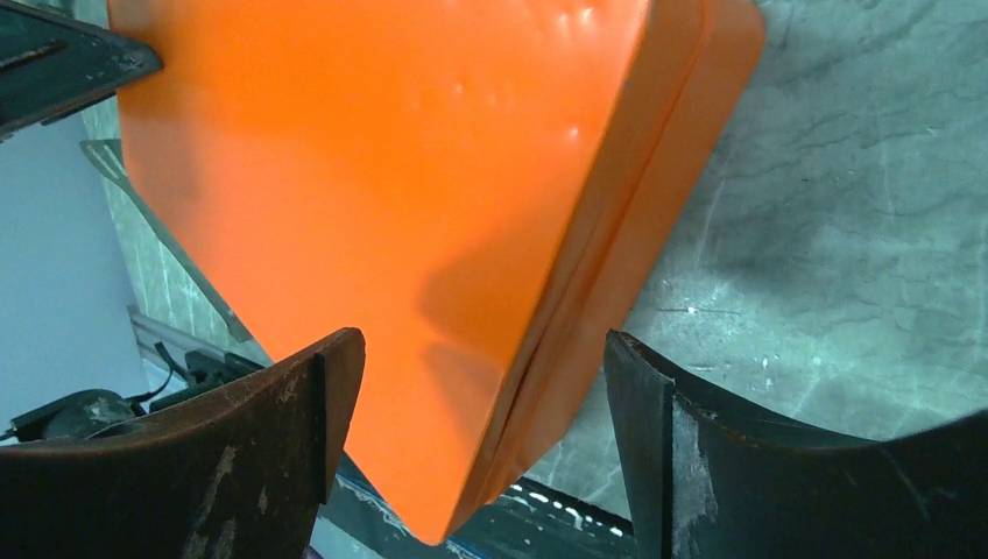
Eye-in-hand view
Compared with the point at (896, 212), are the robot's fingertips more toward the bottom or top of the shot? The robot's fingertips are closer to the bottom edge than the point at (896, 212).
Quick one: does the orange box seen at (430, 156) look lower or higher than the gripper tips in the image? The orange box seen at (430, 156) is higher in the image.
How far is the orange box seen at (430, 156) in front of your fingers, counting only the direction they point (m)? Close to 0.028 m.
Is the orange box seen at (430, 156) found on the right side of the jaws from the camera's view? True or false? false
